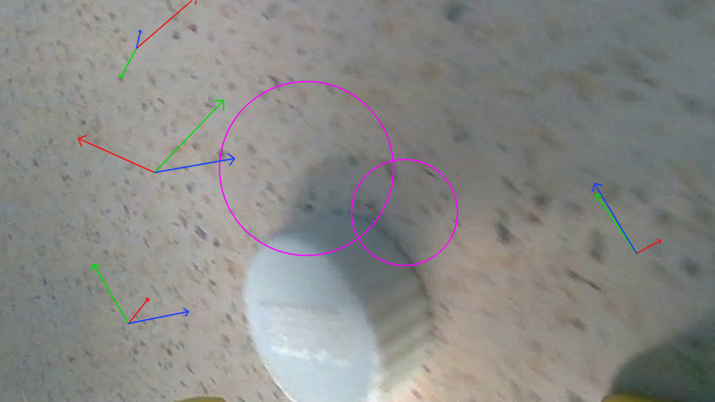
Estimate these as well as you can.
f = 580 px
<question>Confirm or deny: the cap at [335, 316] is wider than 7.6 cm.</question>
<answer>No.</answer>
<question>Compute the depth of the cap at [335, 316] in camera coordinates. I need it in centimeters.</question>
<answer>About 10.8 cm.</answer>
